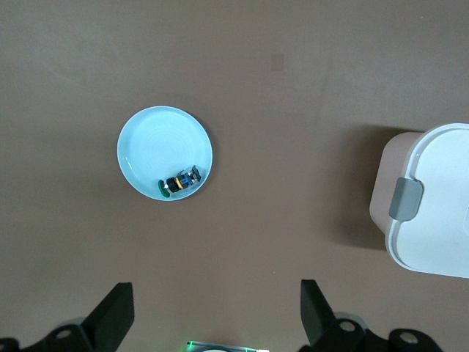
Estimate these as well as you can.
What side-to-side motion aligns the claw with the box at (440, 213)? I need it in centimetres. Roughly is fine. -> right by 32
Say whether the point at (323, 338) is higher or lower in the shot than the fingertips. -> lower
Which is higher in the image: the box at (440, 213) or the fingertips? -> the box at (440, 213)
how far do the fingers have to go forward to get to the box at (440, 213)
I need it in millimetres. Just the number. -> 265
